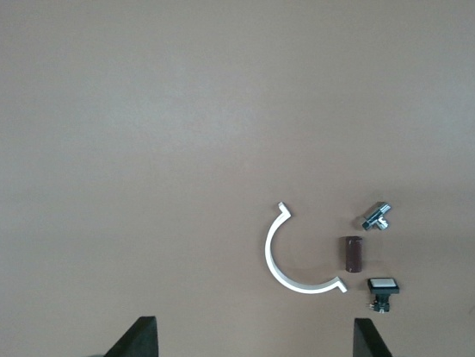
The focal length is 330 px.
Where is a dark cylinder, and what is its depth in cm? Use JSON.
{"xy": [353, 241], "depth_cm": 58.7}
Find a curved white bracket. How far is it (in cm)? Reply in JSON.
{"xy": [289, 284], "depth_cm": 61.5}
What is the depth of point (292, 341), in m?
0.658
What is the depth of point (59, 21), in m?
0.571
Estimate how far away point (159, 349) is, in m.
0.677
